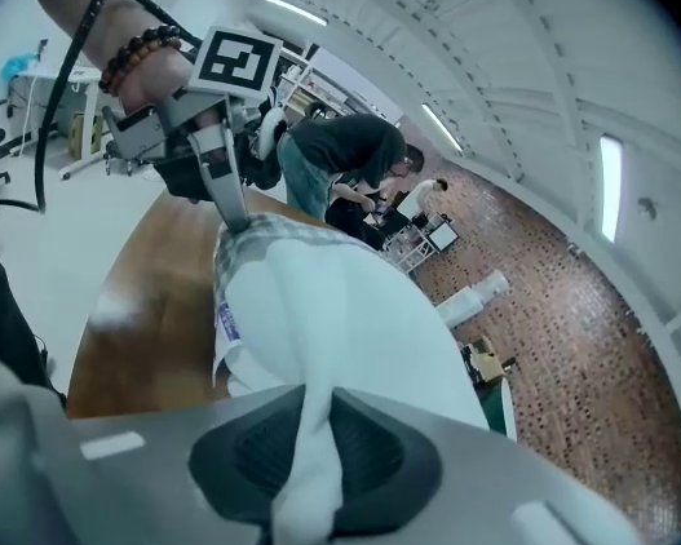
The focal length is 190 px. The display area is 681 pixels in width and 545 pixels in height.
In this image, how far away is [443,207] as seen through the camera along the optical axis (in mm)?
3902

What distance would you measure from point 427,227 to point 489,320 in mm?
1911

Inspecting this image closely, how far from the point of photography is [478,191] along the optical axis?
131.68 inches

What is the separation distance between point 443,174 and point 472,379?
433.6cm

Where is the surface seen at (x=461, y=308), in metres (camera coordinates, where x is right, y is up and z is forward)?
(1.652, -0.460, 2.433)

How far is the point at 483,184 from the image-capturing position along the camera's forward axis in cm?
330.9

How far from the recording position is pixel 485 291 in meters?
2.346

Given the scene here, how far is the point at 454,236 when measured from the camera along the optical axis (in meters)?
3.249

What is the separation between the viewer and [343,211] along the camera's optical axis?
5.639 ft

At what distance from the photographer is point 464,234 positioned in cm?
328.4

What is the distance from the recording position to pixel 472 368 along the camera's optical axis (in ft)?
6.426

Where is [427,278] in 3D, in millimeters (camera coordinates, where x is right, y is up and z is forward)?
(1614, -95, 3534)

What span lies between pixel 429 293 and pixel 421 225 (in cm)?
127.0

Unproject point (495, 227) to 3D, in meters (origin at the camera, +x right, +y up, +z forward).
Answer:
(2.606, 0.775, 2.847)

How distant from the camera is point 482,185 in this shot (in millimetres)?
3319
